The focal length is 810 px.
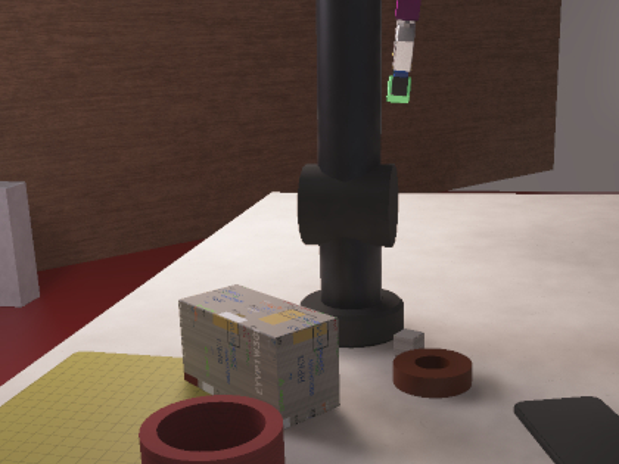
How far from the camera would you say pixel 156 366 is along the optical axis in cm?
79.5

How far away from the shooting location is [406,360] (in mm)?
747

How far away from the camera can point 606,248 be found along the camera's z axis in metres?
1.182

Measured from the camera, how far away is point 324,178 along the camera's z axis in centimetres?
82.1

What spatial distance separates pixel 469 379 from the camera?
0.723 meters

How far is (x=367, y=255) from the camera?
834mm

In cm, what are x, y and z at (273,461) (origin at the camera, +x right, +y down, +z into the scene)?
(-2.4, 15.5, 54.1)

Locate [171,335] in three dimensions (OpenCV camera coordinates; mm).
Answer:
(-151, 113, 886)

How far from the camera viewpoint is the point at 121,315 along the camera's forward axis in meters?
0.955

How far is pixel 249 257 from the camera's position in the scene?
120.0cm

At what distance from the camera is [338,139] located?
31.98 inches

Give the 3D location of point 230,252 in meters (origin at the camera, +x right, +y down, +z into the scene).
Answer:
(-0.120, 0.031, 1.229)
